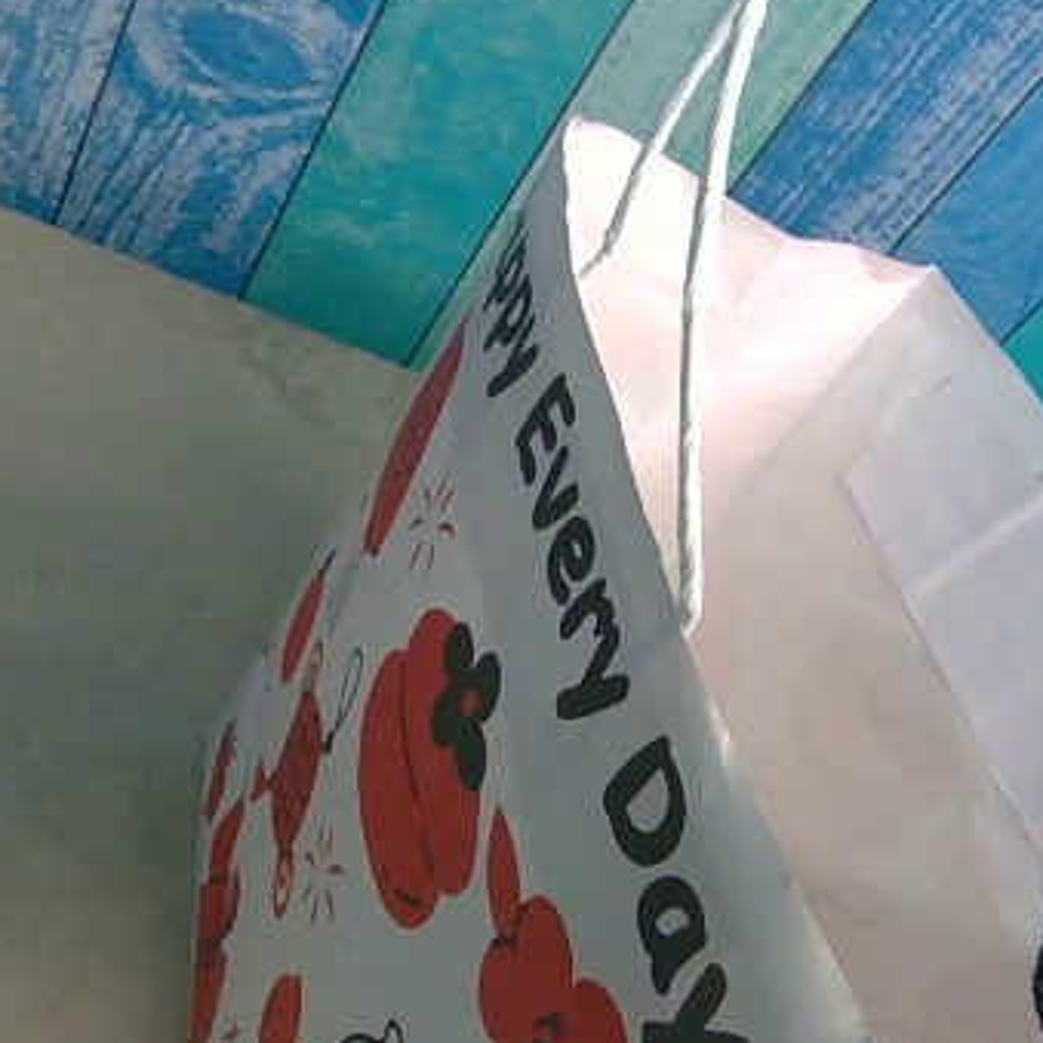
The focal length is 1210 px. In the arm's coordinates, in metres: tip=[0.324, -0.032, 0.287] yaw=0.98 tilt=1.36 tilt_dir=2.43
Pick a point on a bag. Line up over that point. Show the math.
Bag: at (546, 776)
Going straight down, the gripper lands: below the picture
Offset right in the picture ≈ 0.038 m
Offset up in the picture ≈ 0.060 m
Picture right, in the arm's axes = (cos(yaw), sin(yaw)) = (cos(0.98), sin(0.98)) = (0.557, 0.830)
Picture up, in the arm's axes = (-sin(yaw), cos(yaw)) = (-0.830, 0.557)
Move = offset right × picture right + offset up × picture up = 0.038 × (0.557, 0.830) + 0.060 × (-0.830, 0.557) = (-0.029, 0.065) m
New position = tip + move = (0.324, -0.032) + (-0.029, 0.065) = (0.295, 0.033) m
Length of the move = √((-0.029)² + 0.065²) = 0.071 m
Lined up before moving (within 0.02 m)? 0.071 ≥ 0.02, so no
